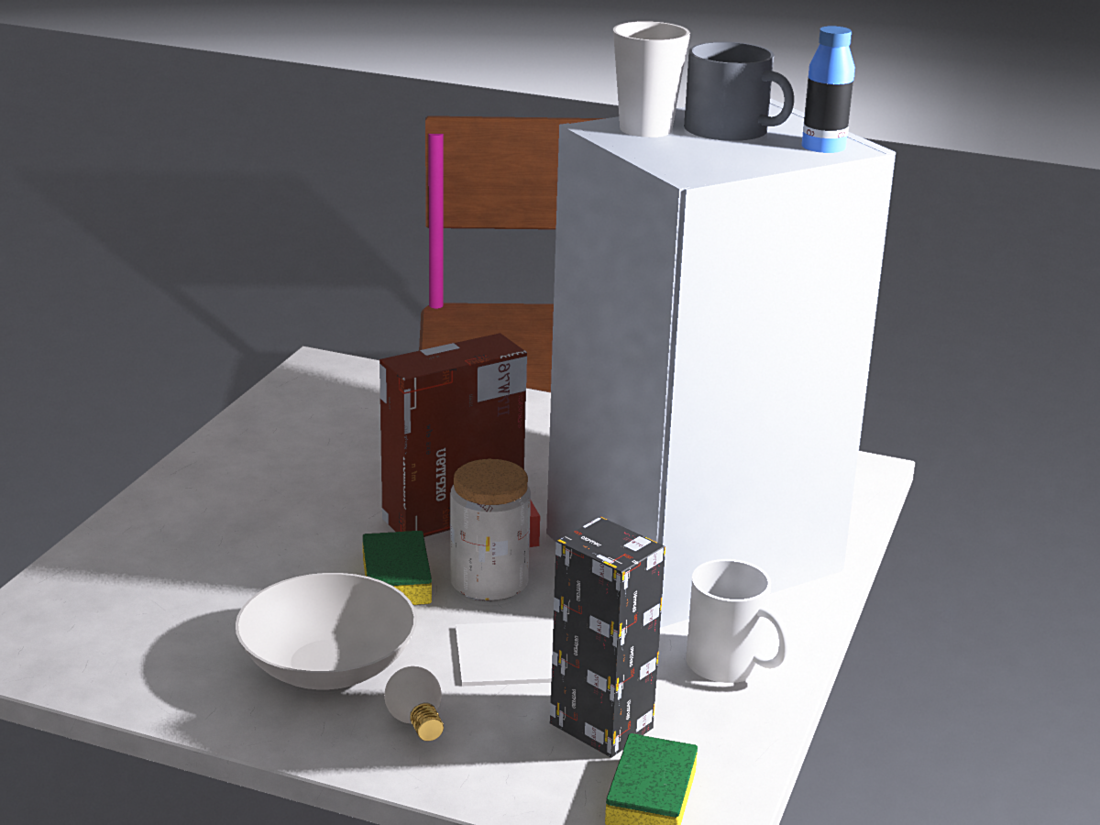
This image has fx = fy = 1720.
Comparing the sponge @ (651, 782) with the bowl @ (326, 629), the nearer to the camera is the sponge.
Relative to the camera, the tile @ (505, 653) sits at a depth of 1.74m.
Looking through the camera, pixel (247, 574) is about 1.87m away.
Depth comparison of pixel (559, 282) and pixel (894, 598): the farther is pixel (894, 598).
